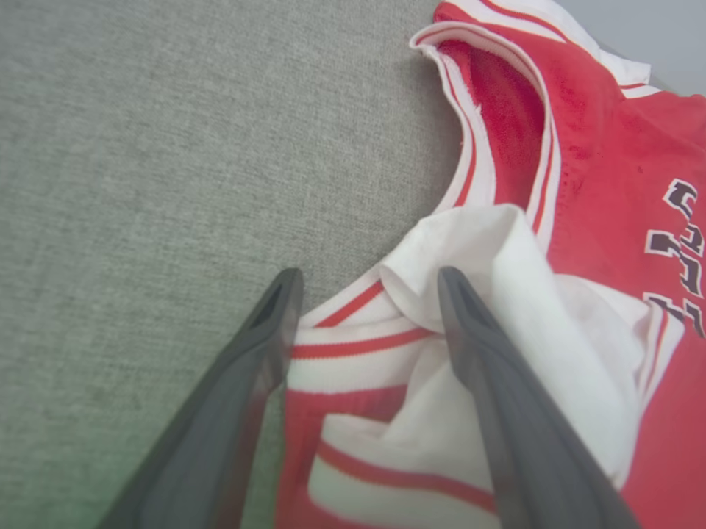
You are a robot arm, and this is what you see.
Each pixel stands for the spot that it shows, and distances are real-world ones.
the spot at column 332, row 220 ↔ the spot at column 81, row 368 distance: 8 centimeters
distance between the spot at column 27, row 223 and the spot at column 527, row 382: 13 centimeters
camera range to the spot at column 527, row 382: 7 centimeters
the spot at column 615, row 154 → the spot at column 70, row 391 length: 24 centimeters
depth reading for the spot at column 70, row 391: 9 centimeters
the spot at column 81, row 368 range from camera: 9 centimeters
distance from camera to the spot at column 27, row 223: 10 centimeters
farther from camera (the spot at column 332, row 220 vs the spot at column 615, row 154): The spot at column 615, row 154
